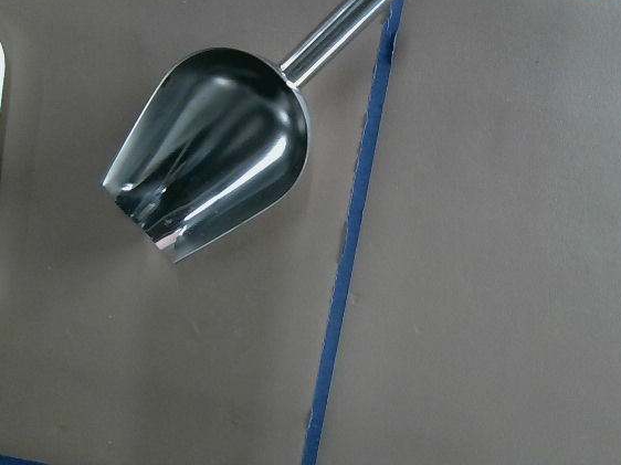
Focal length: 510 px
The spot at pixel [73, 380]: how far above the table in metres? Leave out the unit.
0.000

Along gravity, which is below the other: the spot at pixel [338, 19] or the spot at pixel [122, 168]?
spot at pixel [122, 168]

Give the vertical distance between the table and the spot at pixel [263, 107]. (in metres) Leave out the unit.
0.033

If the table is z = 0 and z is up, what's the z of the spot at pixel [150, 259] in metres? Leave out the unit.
0.000

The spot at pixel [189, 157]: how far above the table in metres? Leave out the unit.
0.028

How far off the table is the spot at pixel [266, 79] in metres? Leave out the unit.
0.042

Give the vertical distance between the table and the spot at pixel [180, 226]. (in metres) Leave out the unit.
0.020

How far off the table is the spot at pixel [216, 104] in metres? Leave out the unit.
0.033

